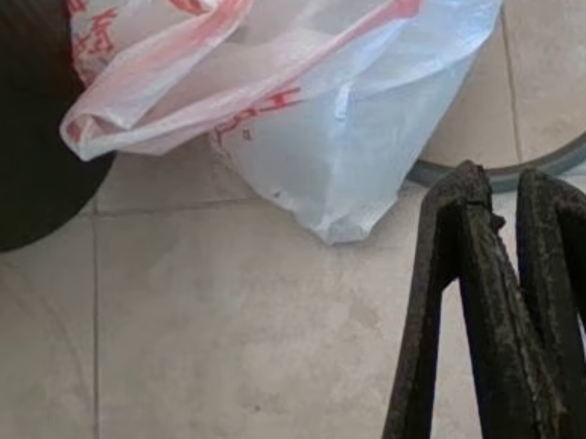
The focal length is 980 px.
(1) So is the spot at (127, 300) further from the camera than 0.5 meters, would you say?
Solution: Yes.
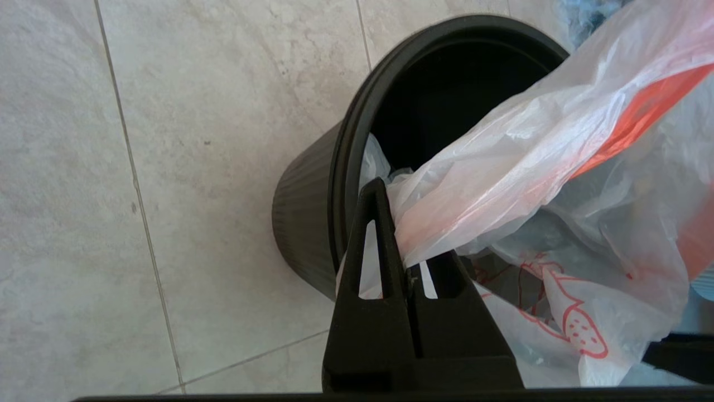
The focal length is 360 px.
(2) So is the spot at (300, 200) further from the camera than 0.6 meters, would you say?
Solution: No.
